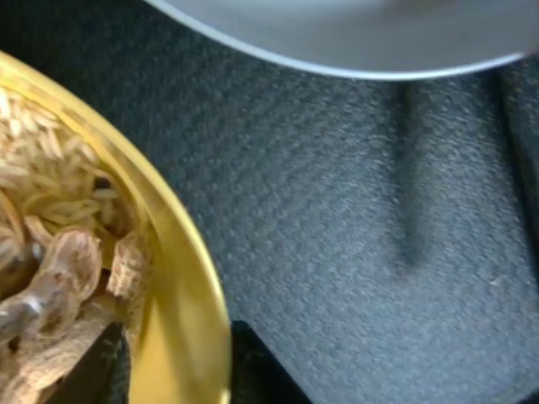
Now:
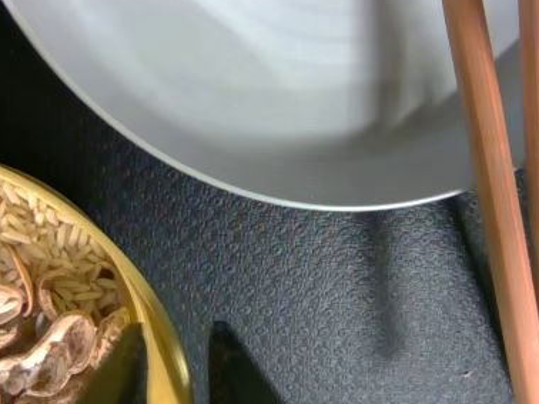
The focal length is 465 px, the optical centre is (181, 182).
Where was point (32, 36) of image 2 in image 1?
out of view
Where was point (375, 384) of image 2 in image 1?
[396, 294]
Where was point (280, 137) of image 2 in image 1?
out of view
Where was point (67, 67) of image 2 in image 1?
out of view
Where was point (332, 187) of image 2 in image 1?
[367, 54]
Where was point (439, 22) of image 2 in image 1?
out of view
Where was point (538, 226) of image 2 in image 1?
out of view
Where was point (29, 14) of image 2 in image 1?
out of view
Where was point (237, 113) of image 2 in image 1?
out of view
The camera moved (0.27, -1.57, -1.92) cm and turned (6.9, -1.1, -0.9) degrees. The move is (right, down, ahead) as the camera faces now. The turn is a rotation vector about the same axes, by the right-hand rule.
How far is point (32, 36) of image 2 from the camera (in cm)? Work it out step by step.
In image 1: out of view, so can't triangulate
Estimated depth: about 9.8 cm
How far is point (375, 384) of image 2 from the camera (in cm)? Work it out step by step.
In image 1: (396, 294)
Lens distortion: small
Without the rotation = (396, 294) rotated by (-6.9, 1.1, 0.9) degrees = (413, 360)
Shift in x = 413 - 375 = 38 px
Pixels from centre = 413 - 181 = 232 px
Depth = (focal length * move right - pixels from centre * move ahead) / shift = (465 * 0.27 - 232 * (-1.92)) / 38 = (125.55 - (-445.44)) / 38 = 570.99 / 38 = 15.0 cm
